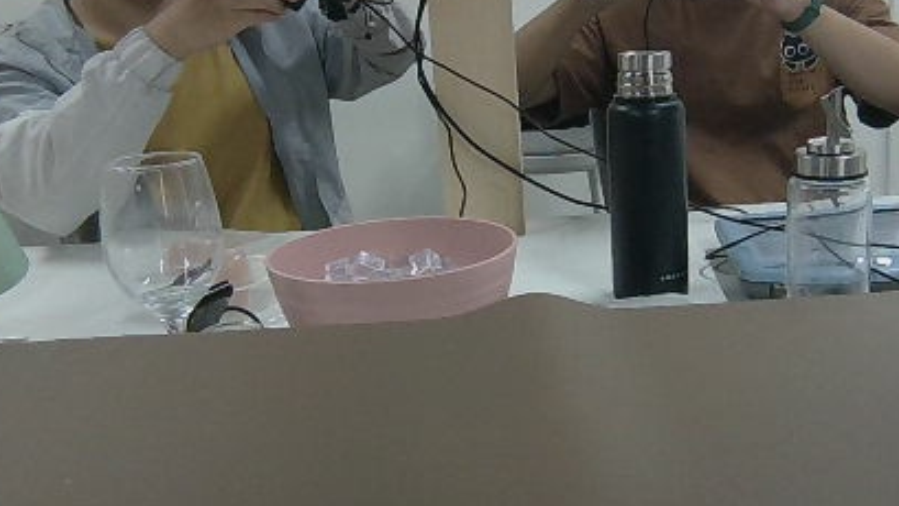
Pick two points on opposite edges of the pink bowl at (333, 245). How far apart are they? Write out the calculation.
Actual size ≈ 17.8 cm
Edge pixels: (269, 277), (513, 262)
Size in the image = √((513 − 269)² + (277 − 262)²) = 244 px
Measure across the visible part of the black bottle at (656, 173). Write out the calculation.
Actual size ≈ 6.9 cm
Edge pixels: (607, 175), (684, 173)
Size in the image = √((684 − 607)² + (175 − 173)²) = 77 px
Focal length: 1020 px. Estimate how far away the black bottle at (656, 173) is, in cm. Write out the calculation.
Depth = focal length × actual size / size in the image = 1020 × 6.9 / 77 = 91.4 cm
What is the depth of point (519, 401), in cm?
47.7
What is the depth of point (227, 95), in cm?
142.4
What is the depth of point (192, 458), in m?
0.441
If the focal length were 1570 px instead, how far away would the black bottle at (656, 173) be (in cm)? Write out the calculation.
Depth = focal length × actual size / size in the image = 1570 × 6.9 / 77 = 140.7 cm
